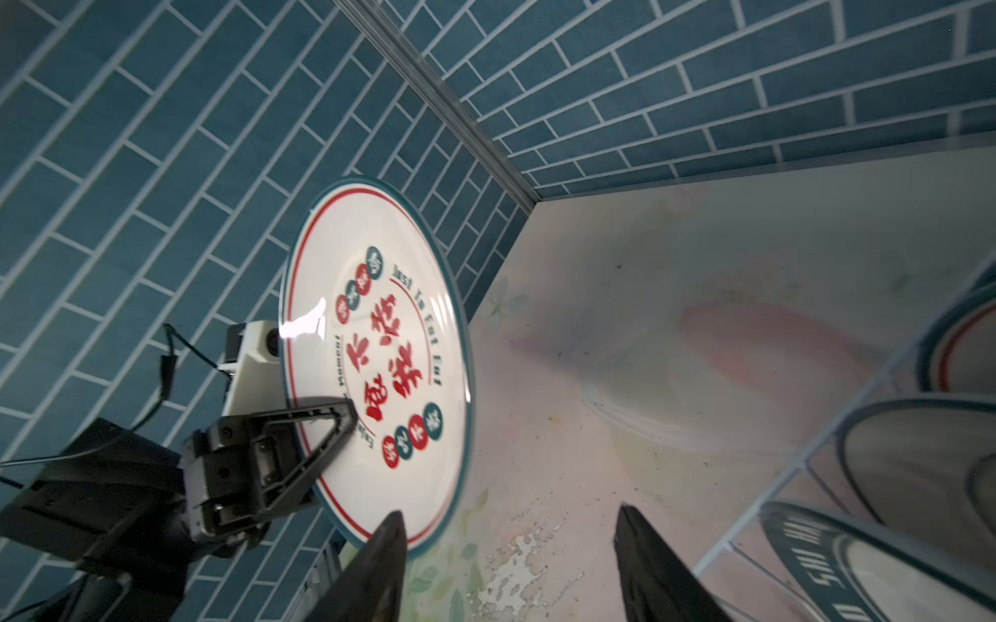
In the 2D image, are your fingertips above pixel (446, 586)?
Yes
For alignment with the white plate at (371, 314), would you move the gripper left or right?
left
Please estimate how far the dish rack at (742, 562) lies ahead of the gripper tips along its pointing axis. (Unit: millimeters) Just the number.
90
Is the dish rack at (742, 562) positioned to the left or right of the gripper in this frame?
right
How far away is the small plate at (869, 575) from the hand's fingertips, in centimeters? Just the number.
18.6
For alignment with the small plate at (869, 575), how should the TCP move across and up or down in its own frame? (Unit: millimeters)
right by 166; down by 78
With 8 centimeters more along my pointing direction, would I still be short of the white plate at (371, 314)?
Yes
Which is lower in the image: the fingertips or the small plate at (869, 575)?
The small plate at (869, 575)
